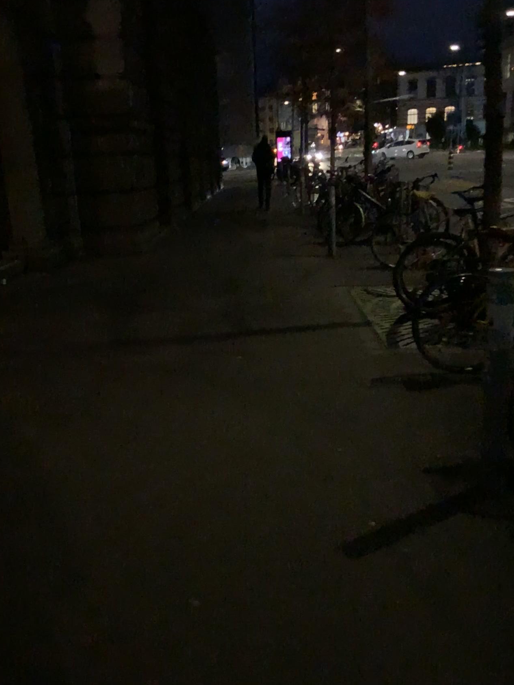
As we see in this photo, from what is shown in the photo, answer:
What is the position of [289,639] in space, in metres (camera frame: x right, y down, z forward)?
(0.10, 0.90, 1.96)

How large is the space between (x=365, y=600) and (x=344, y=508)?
57 centimetres

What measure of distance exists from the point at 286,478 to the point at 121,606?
1018 mm

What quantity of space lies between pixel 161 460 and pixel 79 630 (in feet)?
3.72

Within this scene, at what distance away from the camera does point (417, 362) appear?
446 cm

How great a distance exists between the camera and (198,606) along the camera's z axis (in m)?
2.11

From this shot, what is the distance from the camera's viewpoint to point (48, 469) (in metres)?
3.02

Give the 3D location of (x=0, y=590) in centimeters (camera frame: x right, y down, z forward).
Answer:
(-87, 84, 218)

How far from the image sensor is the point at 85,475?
9.69ft

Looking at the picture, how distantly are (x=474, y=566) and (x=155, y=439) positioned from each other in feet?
5.45

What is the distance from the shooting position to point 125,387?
158 inches

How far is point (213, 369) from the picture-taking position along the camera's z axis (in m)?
4.31

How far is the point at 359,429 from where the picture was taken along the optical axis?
341 cm

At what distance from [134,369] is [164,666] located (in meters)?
2.63

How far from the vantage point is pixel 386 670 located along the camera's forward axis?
1.84 metres

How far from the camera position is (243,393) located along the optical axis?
3.90 metres

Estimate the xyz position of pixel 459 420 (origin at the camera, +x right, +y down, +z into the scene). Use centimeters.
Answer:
(110, 43, 353)

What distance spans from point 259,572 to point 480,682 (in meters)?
0.78
